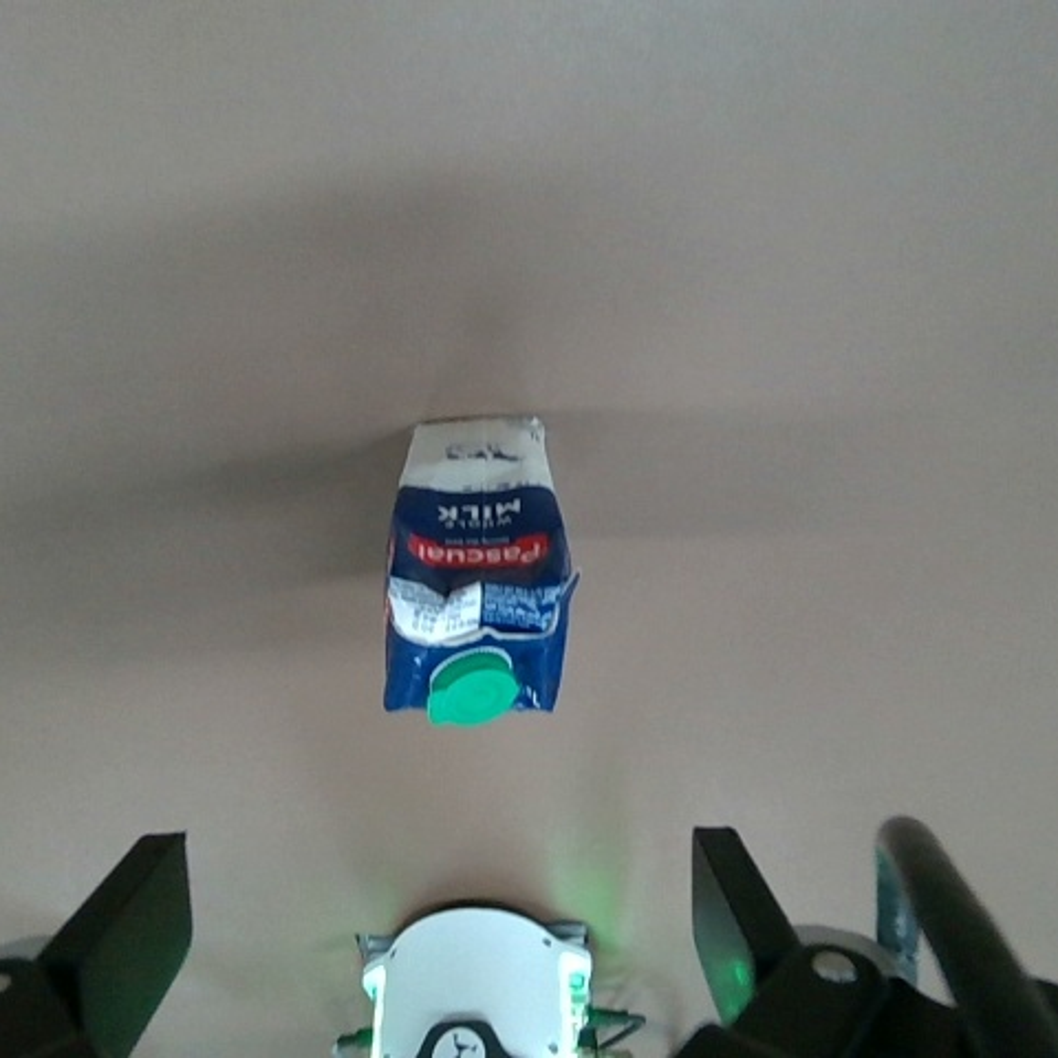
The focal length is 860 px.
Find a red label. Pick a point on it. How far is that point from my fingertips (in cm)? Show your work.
Where the fingertips would meet: at (440, 843), depth ≈ 16.4 cm
Red label: at (523, 552), depth ≈ 33.2 cm
Forward = object depth − fingertip depth = 33.2 − 16.4 = 16.8 cm
Right of the fingertips ≈ 2.1 cm
Down from the fingertips ≈ -5.2 cm
Distance = √(forward² + right² + down²) = √(16.8² + 2.1² + (-5.2)²) = 17.7 cm
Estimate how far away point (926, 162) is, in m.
0.42
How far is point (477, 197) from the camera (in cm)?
42.7
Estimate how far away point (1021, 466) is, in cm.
49.3
